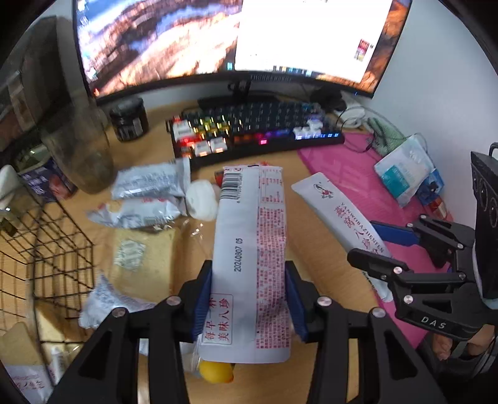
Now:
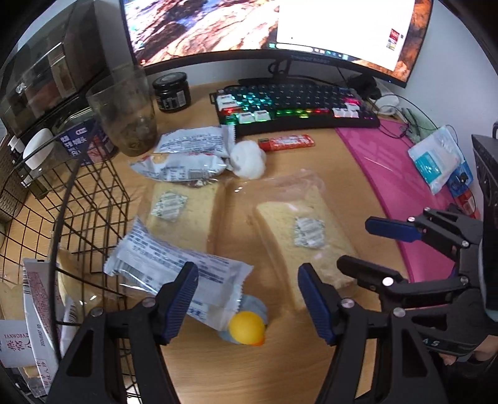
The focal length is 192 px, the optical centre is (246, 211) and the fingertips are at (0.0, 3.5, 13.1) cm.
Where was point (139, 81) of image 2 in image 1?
[92, 115]
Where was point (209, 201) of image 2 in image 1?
[166, 249]
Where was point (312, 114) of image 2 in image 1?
[271, 137]
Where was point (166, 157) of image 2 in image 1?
[122, 204]
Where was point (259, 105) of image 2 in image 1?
[216, 131]
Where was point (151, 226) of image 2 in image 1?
[116, 277]
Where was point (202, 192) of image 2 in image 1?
[160, 239]
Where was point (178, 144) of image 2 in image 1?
[134, 184]
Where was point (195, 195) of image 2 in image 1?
[153, 242]
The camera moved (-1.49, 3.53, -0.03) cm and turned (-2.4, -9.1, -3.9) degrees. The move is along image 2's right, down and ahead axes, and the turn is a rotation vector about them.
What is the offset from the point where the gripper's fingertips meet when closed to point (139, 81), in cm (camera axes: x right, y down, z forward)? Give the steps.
In image 1: (92, 115)
Lens distortion: too large to triangulate
Estimated depth ≈ 16.5 cm
Right of the camera ≈ -13.1 cm
Down from the camera ≈ -15.8 cm
Offset = (right, down, depth) − fingertips = (-13.1, -15.8, 16.5) − (0.0, 3.5, 13.1) = (-13.1, -19.3, 3.4) cm
Between the fingers? no
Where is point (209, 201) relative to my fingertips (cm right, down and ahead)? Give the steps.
In image 1: (166, 249)
Lens distortion: too large to triangulate
Estimated depth ≈ 18.8 cm
Right of the camera ≈ -3.8 cm
Down from the camera ≈ -1.0 cm
Offset = (right, down, depth) − fingertips = (-3.8, -1.0, 18.8) − (0.0, 3.5, 13.1) = (-3.8, -4.5, 5.7) cm
Between the fingers? no
